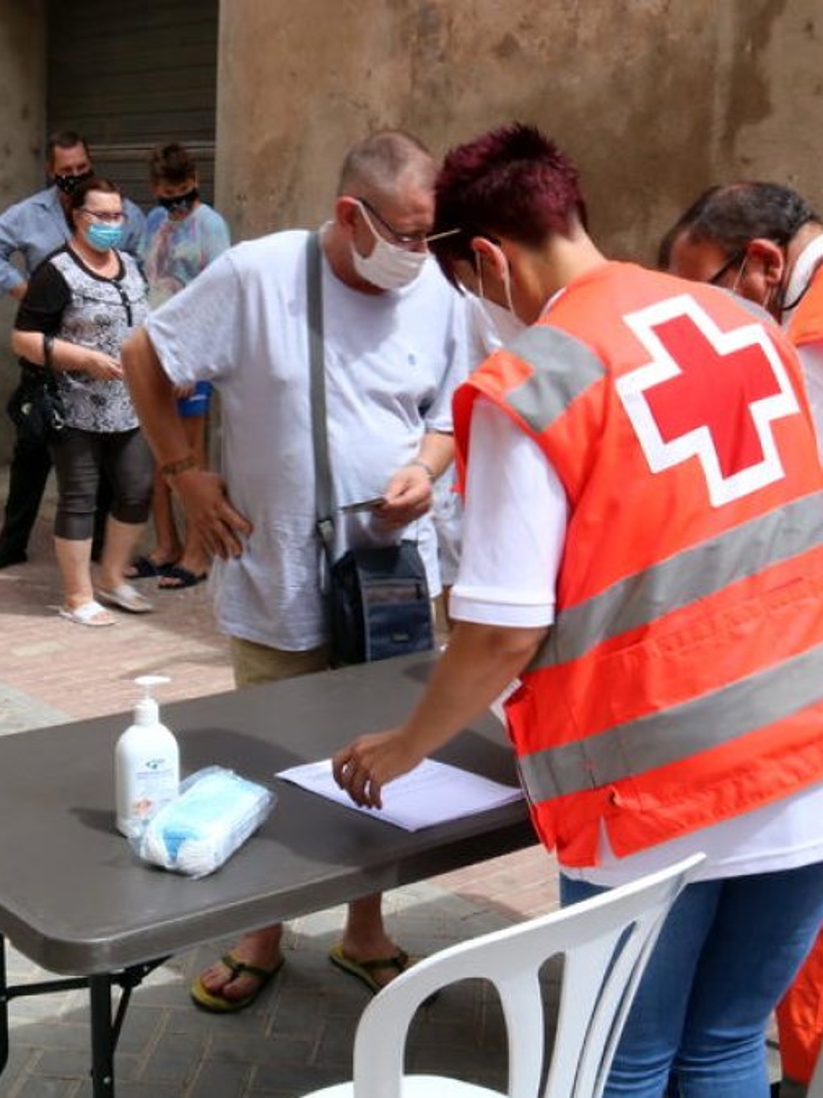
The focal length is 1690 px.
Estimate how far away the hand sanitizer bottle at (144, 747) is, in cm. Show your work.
Edge pixels: (140, 677), (139, 835)
Physical size ~ 23.9 cm
Size in pixels = sqrt((140 - 139)**2 + (835 - 677)**2) = 158 px
Depth = focal length * physical size / size in pixels = 1690 * 23.9 / 158 = 255.6 cm
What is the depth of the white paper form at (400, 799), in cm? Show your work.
Edge pixels: (302, 788), (521, 790)
Physical size ~ 35.6 cm
Size in pixels = sqrt((521 - 302)**2 + (790 - 788)**2) = 219 px
Depth = focal length * physical size / size in pixels = 1690 * 35.6 / 219 = 274.7 cm
